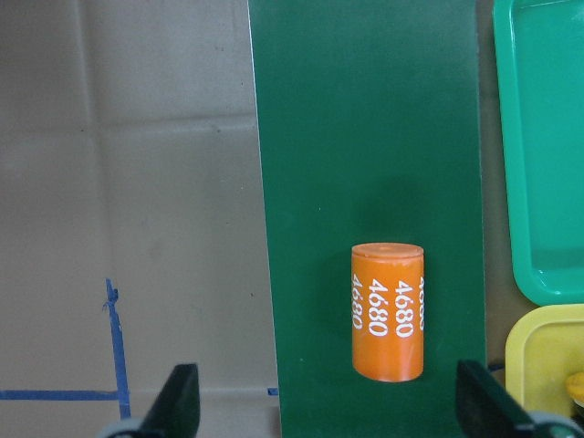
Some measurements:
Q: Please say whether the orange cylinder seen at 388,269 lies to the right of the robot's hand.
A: yes
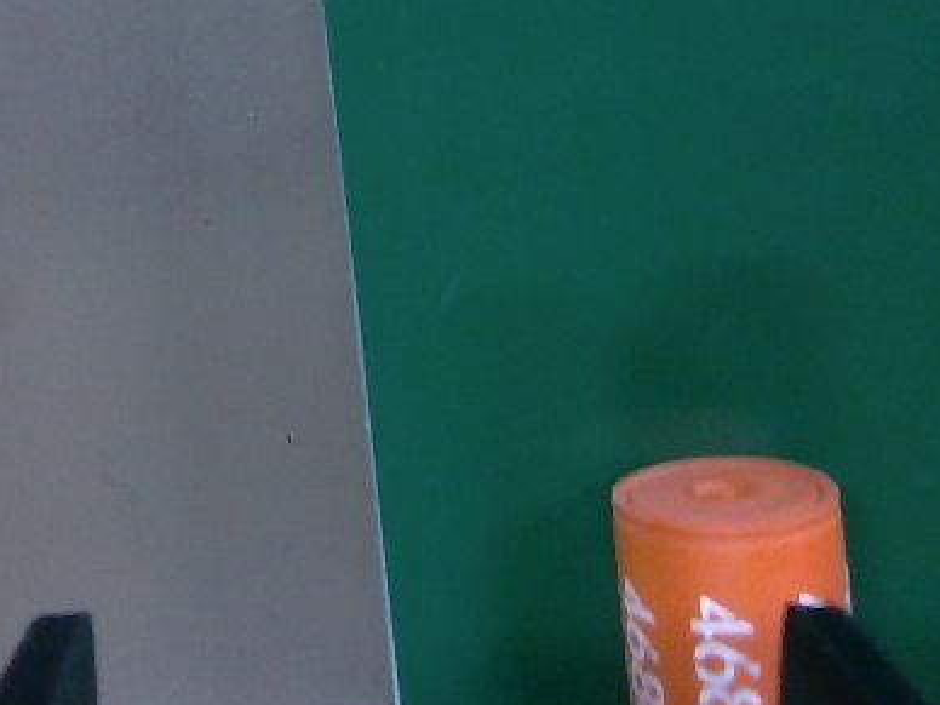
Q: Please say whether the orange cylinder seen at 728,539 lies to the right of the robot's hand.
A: yes
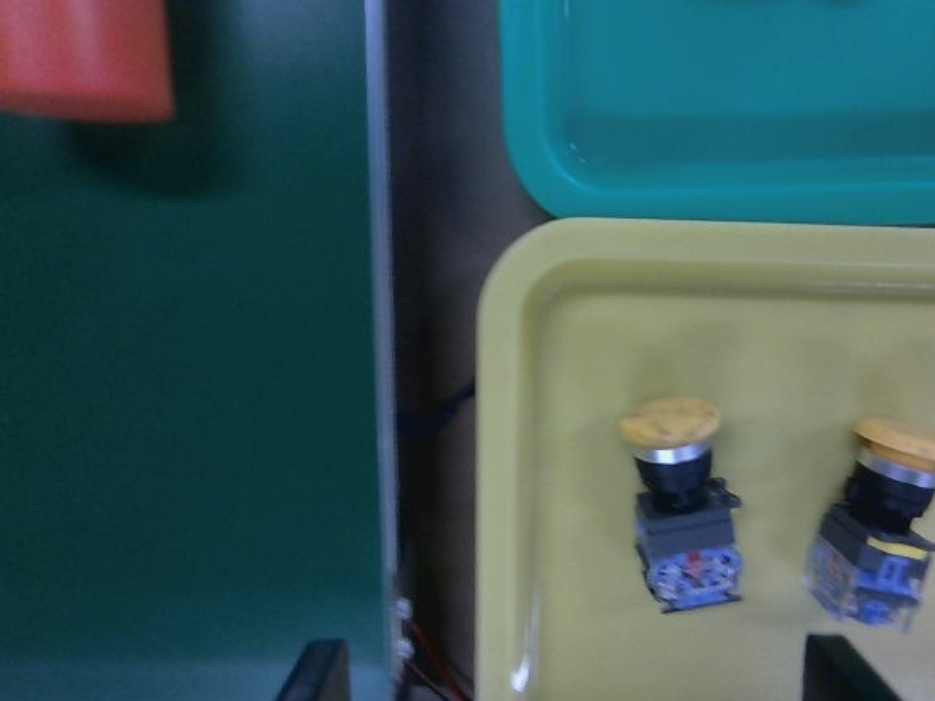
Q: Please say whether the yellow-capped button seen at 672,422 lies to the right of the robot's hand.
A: yes
